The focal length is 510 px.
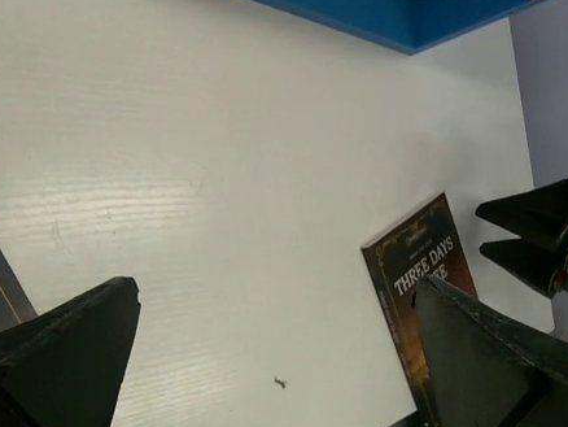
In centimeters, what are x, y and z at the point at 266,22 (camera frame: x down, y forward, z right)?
(-14.6, 39.4, -1.3)

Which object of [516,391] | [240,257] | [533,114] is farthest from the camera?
[533,114]

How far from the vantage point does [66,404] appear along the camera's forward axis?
4.05 inches

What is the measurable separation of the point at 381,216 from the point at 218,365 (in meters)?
0.21

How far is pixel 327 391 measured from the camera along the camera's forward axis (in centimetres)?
38.4

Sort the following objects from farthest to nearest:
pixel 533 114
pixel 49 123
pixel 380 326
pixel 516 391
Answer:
1. pixel 533 114
2. pixel 380 326
3. pixel 49 123
4. pixel 516 391

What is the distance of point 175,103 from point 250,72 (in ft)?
0.24

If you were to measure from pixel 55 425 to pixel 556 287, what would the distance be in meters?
0.48

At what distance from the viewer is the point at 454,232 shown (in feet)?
1.73

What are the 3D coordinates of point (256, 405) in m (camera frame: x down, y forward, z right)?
(0.129, 0.336, -0.019)

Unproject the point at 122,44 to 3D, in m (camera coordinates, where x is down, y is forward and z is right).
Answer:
(-0.101, 0.308, -0.096)

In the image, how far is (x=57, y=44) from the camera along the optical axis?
0.922 ft

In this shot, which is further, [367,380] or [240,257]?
[367,380]

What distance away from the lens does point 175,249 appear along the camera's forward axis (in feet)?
1.02

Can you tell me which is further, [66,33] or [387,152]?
[387,152]

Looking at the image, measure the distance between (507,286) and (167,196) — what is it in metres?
0.47

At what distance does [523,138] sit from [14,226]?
674 millimetres

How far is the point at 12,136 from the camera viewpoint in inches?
10.15

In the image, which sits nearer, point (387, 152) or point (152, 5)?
point (152, 5)

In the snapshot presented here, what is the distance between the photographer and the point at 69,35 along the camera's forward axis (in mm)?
286

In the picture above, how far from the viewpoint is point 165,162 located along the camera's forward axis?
31.6cm

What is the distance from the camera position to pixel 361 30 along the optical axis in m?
0.46

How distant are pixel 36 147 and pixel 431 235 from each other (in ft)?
1.19
